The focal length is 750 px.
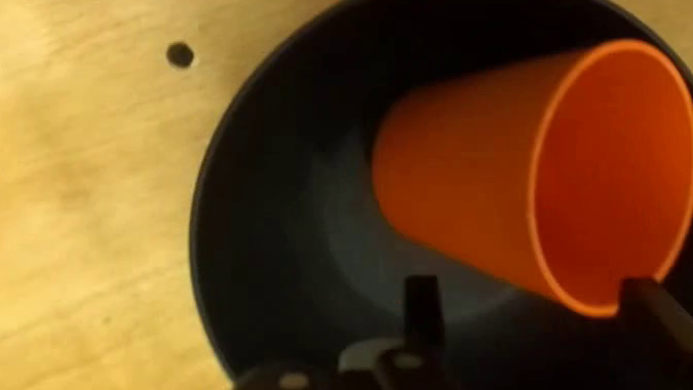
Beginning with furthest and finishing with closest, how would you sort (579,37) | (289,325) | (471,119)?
(289,325) → (579,37) → (471,119)

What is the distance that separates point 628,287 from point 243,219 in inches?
5.93

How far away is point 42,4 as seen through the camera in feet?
0.946

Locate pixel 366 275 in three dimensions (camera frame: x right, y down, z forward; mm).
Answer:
(8, 34, 310)

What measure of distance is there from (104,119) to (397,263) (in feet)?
0.418

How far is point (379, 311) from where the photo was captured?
31.2 cm

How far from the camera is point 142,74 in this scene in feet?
0.969

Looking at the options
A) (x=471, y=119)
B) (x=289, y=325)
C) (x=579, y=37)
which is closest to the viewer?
(x=471, y=119)

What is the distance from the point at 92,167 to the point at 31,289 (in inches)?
2.30

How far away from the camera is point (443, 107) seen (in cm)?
24.1

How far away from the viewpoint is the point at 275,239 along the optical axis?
0.954ft

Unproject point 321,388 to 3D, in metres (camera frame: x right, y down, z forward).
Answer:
(-0.004, 0.030, 0.116)

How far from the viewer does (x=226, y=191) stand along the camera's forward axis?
0.256 m

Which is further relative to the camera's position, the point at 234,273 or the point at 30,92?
the point at 30,92

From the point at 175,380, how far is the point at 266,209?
9.5 centimetres

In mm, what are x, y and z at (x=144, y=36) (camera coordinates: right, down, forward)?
(-75, -59, 292)

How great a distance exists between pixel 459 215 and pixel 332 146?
0.087 m

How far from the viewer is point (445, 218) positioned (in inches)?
9.13

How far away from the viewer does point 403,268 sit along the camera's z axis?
0.309 metres

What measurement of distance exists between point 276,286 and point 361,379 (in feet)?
0.535

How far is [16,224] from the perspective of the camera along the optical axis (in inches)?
12.14

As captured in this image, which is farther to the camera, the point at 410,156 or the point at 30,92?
the point at 30,92

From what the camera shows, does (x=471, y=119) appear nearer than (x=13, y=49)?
Yes
